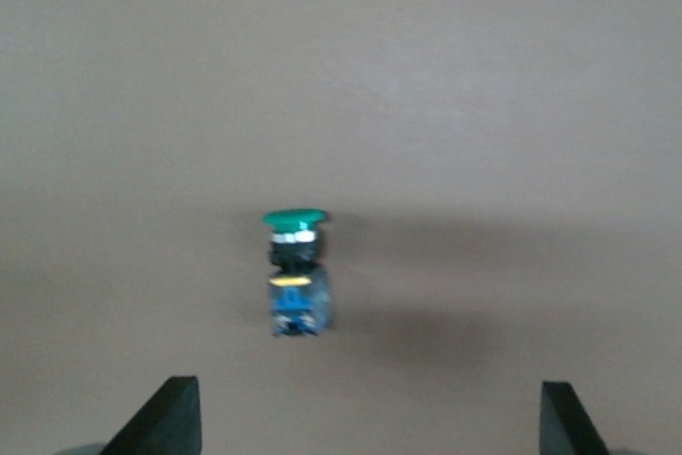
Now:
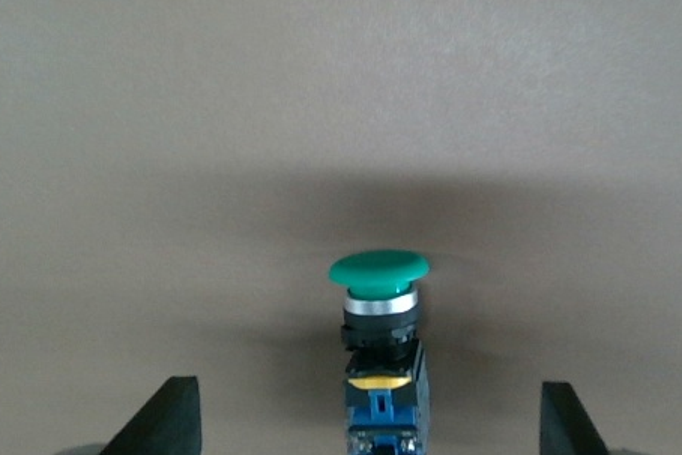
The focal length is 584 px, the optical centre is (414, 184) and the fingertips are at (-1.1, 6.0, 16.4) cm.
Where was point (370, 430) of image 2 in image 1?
[284, 313]
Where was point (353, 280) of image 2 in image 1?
[275, 221]
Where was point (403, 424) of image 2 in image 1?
[303, 308]
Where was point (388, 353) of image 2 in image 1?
[297, 267]
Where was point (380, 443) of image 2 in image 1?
[291, 322]
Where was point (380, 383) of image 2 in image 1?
[288, 281]
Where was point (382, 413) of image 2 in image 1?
[291, 302]
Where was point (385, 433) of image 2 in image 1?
[293, 315]
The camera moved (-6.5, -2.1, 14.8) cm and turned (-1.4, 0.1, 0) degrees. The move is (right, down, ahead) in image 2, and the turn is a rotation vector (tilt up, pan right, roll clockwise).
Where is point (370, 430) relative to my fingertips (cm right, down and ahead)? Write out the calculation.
Match in image 1: (284, 313)
Lens distortion: small
Without the rotation = (284, 313) rotated by (1.4, -0.1, 0) degrees = (284, 298)
Disparity in y = 298 - 430 = -132 px
Pixels from centre = 298 - 184 = 114 px
Depth = (focal length × move down - pixels from centre × move ahead) / disparity = (584 × (-2.1) - 114 × 14.8) / (-132) = (-1226.4 - 1687.2) / (-132) = -2913.6 / (-132) = 22.1 cm
Right of the camera = (x - centre x) × depth / focal length = (370 - 414) × 22.1 / 584 = -1.7 cm
Down from the camera = (y - centre y) × depth / focal length = (430 - 184) × 22.1 / 584 = 9.3 cm
From the fingertips = (right, down, depth) - fingertips = (-1.7, 9.3, 22.1) - (-1.1, 6.0, 16.4) = (-0.6, 3.3, 5.7) cm
Would the fingertips close on that exact spot? no
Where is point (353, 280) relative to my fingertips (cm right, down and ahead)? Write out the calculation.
Match in image 1: (275, 221)
Lens distortion: small
Without the rotation = (275, 221) rotated by (1.4, -0.1, 0) degrees = (274, 207)
Disparity in x = 274 - 353 = -79 px
Pixels from centre = 274 - 414 = -140 px
Depth = (focal length × move right - pixels from centre × move ahead) / disparity = (584 × (-6.5) - (-140) × 14.8) / (-79) = (-3796 - (-2072)) / (-79) = -1724 / (-79) = 21.8 cm
Right of the camera = (x - centre x) × depth / focal length = (353 - 414) × 21.8 / 584 = -2.3 cm
Down from the camera = (y - centre y) × depth / focal length = (280 - 184) × 21.8 / 584 = 3.6 cm
From the fingertips = (right, down, depth) - fingertips = (-2.3, 3.6, 21.8) - (-1.1, 6.0, 16.4) = (-1.2, -2.4, 5.4) cm
Would the fingertips close on that exact spot? no
